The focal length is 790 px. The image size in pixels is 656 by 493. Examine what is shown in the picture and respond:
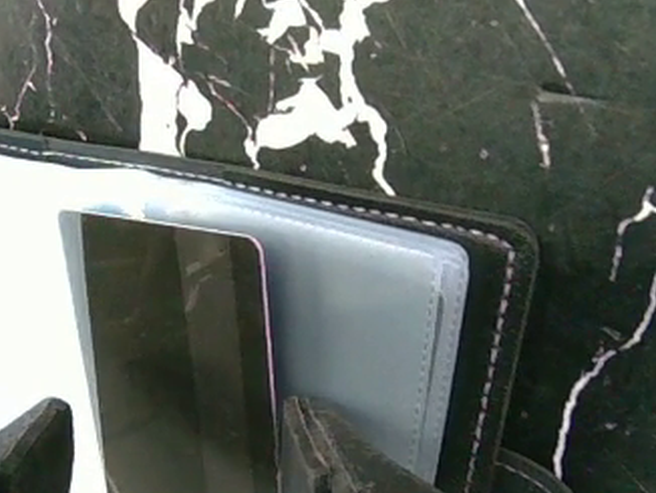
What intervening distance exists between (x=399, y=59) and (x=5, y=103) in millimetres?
94

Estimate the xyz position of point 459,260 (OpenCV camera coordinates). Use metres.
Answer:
(0.020, 0.002, 0.126)

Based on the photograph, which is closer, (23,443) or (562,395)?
(23,443)

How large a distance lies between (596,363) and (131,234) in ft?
0.280

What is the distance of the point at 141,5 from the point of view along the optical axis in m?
0.148

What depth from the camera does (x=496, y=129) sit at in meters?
0.126

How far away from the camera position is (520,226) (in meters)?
0.127

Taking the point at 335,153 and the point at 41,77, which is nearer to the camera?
the point at 335,153

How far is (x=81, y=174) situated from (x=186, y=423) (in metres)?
0.055

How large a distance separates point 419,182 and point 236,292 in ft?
0.123

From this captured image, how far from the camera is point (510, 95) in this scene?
123 mm

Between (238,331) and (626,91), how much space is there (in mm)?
74

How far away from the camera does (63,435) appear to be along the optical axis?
5.09 inches

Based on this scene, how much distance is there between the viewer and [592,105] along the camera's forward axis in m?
0.119

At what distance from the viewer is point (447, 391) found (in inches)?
5.20

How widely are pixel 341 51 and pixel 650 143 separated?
0.159 ft

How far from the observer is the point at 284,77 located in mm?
139

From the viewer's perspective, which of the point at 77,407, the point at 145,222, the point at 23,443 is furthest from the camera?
the point at 77,407

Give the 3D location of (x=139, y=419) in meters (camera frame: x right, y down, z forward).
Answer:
(-0.041, 0.037, 0.165)

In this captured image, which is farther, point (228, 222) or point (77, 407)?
point (77, 407)

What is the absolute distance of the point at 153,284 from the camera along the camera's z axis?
152 millimetres

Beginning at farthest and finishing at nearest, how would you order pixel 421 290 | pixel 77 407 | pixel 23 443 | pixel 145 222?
pixel 77 407
pixel 145 222
pixel 421 290
pixel 23 443

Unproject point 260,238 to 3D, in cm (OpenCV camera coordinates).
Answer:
(-1.2, -0.1, 14.1)
